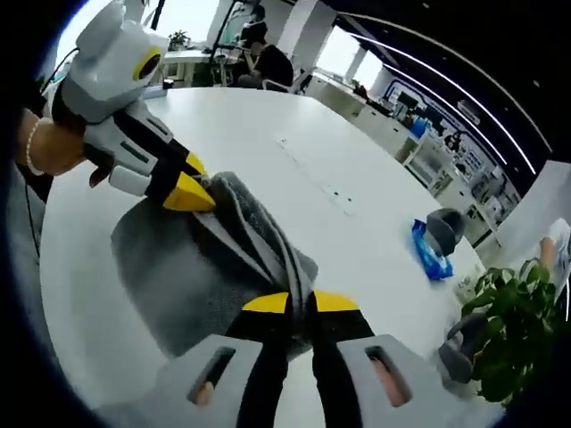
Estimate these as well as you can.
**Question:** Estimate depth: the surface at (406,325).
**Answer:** Estimated at 9.1 in.

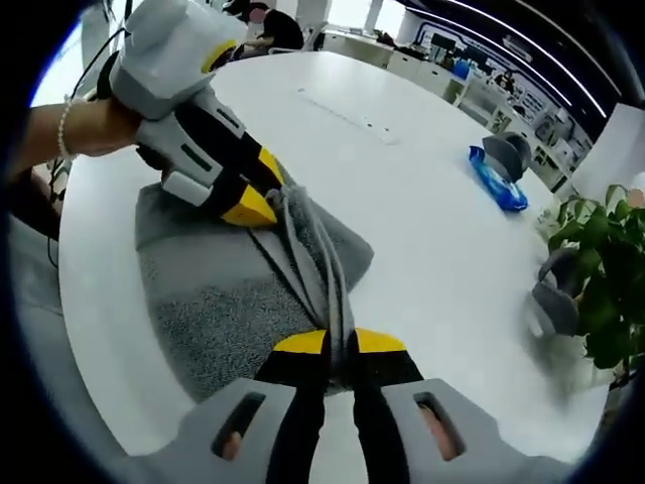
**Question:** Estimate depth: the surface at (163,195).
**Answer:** Estimated at 6.2 in.

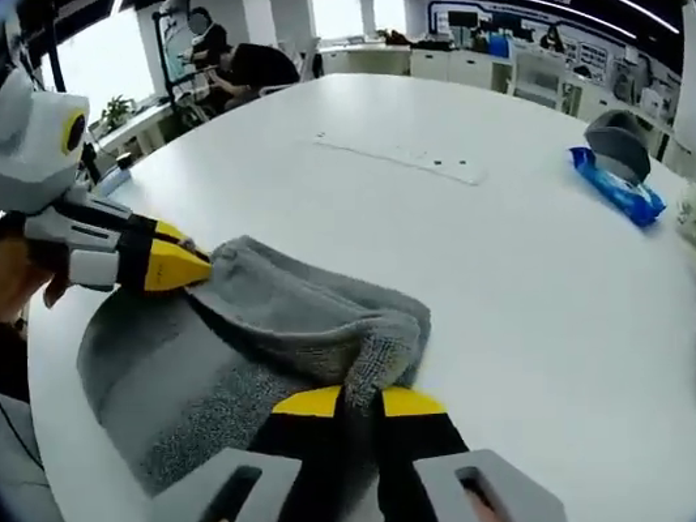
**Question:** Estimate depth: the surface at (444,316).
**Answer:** Estimated at 6.8 in.

